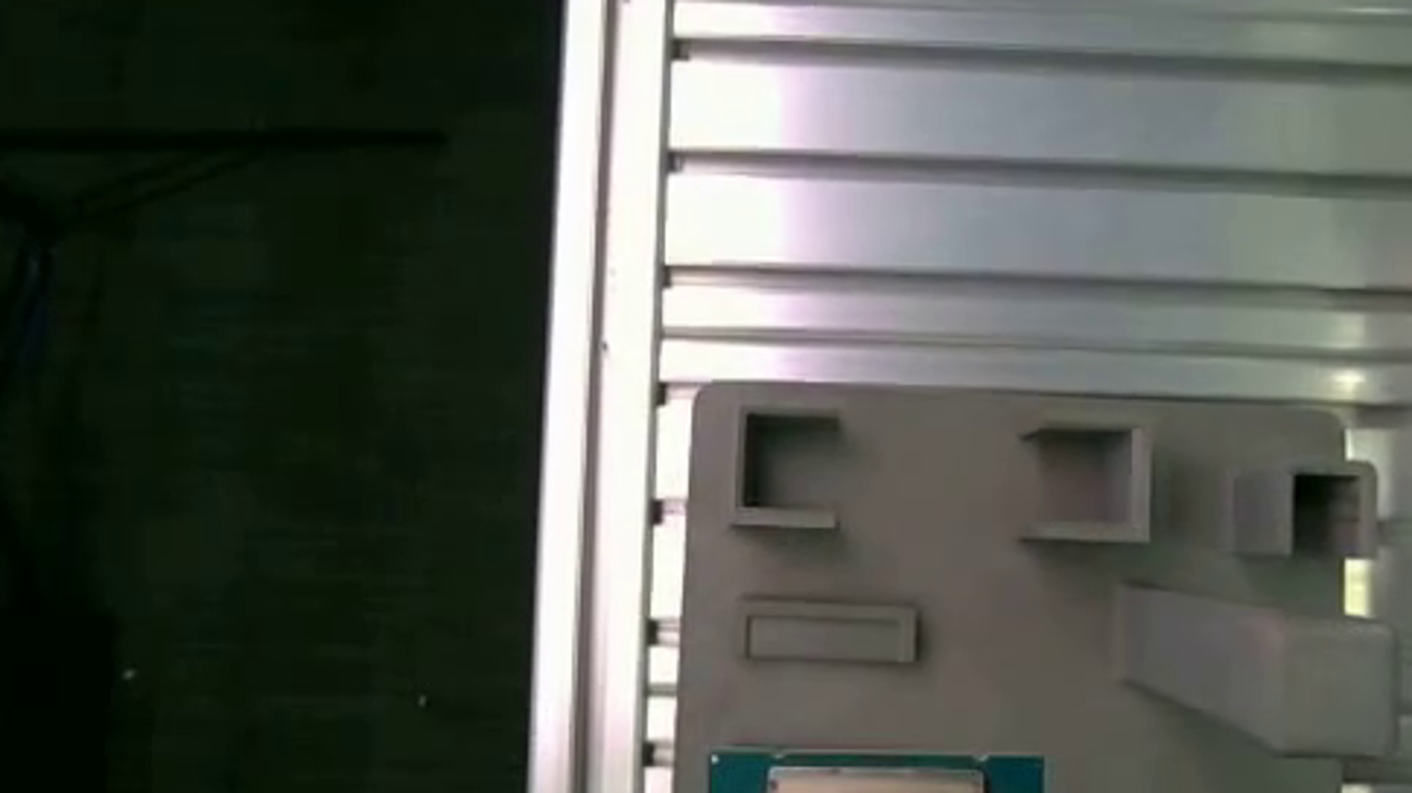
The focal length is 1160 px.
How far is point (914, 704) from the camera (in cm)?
37.6
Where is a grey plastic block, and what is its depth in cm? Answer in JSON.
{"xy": [1293, 508], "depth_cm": 37.4}
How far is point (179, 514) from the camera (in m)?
1.214
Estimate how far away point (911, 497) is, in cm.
38.0
